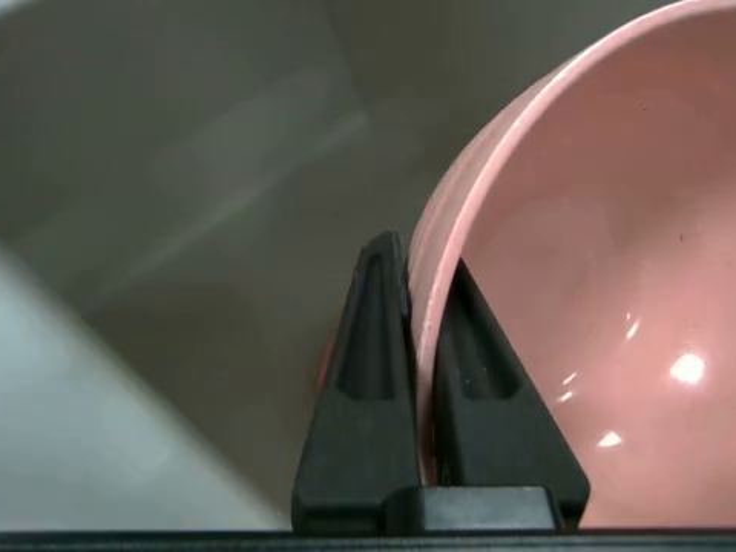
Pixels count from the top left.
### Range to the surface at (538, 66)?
41.2 centimeters

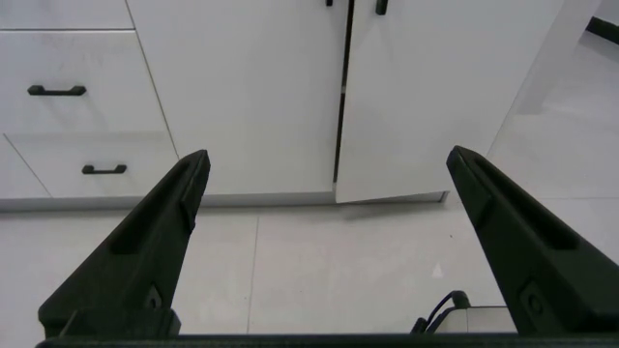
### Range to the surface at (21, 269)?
81.0 centimeters

